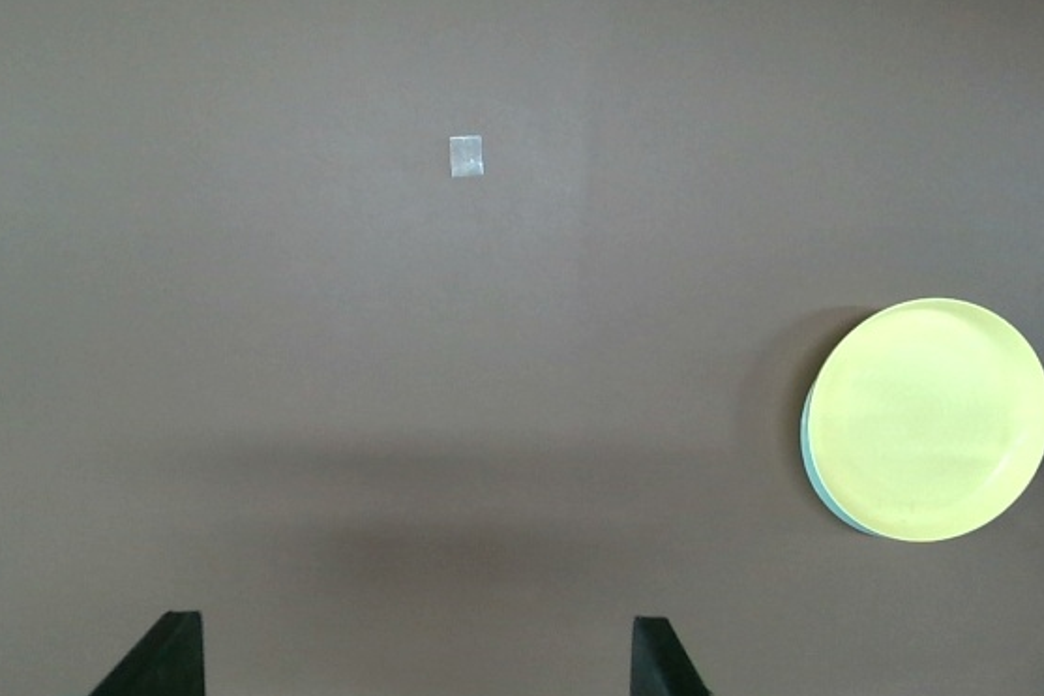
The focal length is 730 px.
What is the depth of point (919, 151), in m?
0.55
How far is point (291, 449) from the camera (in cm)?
56.5
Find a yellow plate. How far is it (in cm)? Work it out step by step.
Pixel: (928, 428)
Edge pixels: (900, 304), (958, 535)
Span in the image = √((958 - 900)² + (535 - 304)²) = 238 px
Real span ≈ 19.0 cm
Distance = focal length × real span / span in the image = 730 × 19.0 / 238 = 58.3 cm
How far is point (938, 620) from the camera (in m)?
0.59
